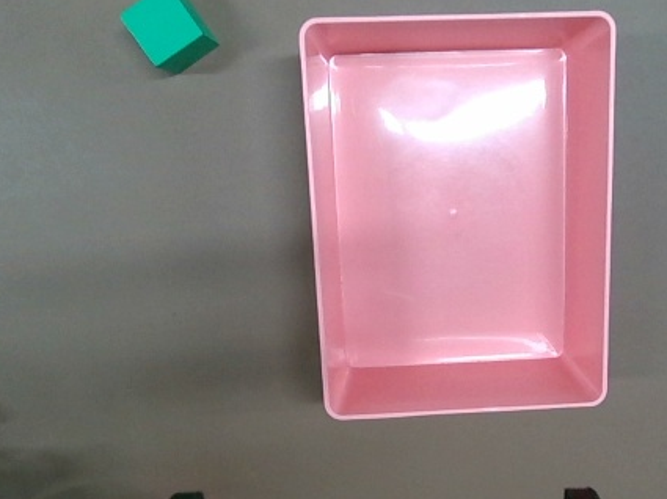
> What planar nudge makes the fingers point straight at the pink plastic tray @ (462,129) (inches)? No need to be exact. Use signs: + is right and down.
+2, -6
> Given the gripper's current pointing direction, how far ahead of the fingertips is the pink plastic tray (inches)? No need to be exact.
16
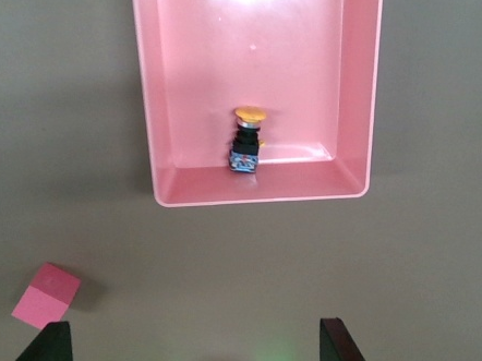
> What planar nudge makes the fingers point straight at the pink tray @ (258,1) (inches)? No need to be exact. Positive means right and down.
+2, -9
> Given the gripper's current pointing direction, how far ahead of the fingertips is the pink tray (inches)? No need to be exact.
14
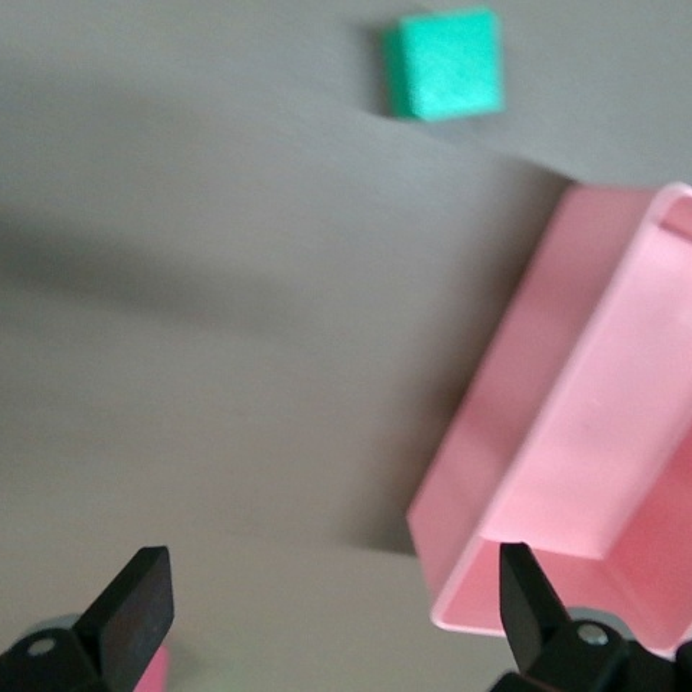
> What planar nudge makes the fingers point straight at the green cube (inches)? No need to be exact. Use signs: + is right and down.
+2, -8
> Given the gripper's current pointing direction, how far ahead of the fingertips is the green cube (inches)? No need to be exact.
6
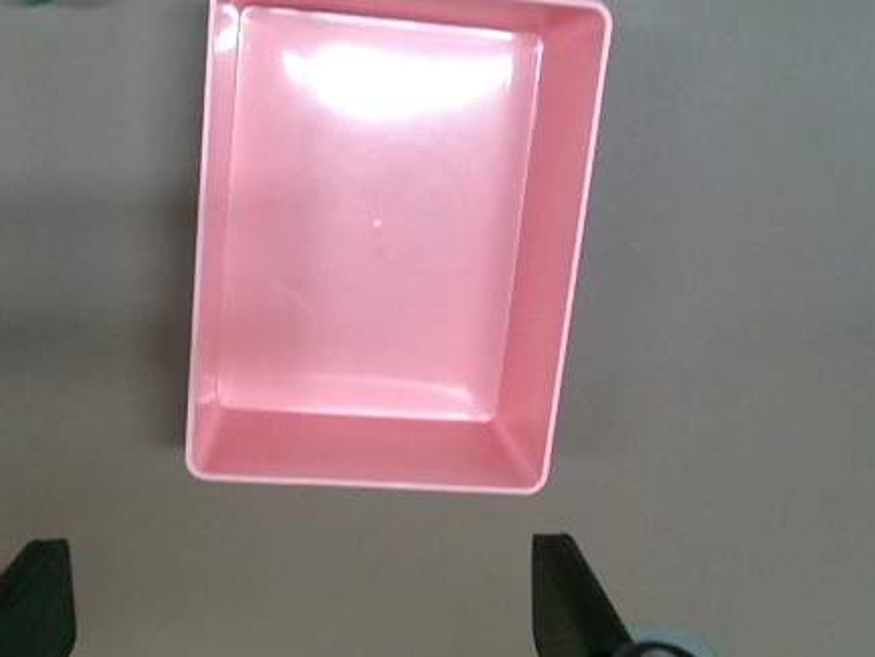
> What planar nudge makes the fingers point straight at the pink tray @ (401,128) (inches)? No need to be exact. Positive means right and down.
+2, -4
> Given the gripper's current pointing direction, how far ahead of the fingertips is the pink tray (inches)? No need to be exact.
16
